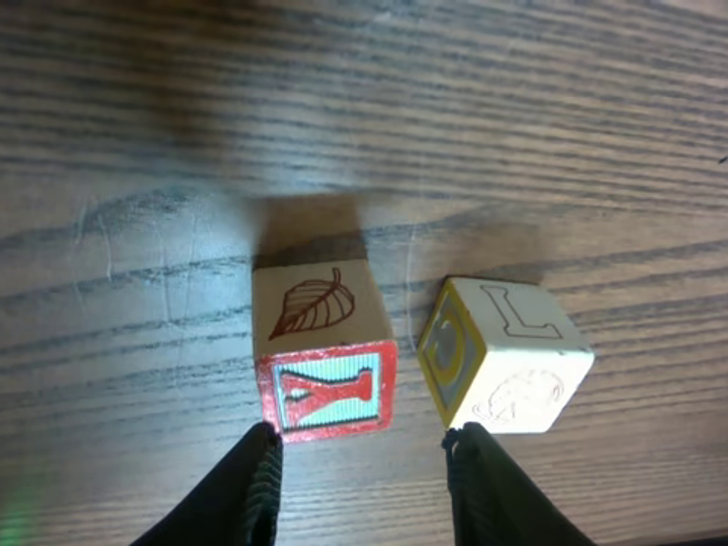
Input: Tap the whitish wooden cube at (511, 364) on its side farthest from the small red-framed wooden cube at (326, 364). Does it scoot left or right as the camera sees it?
Output: left
Input: To give the small red-framed wooden cube at (326, 364) more sideways clearance from the whitish wooden cube at (511, 364), which way should the small red-framed wooden cube at (326, 364) be slid in the image, right or left?
Output: left
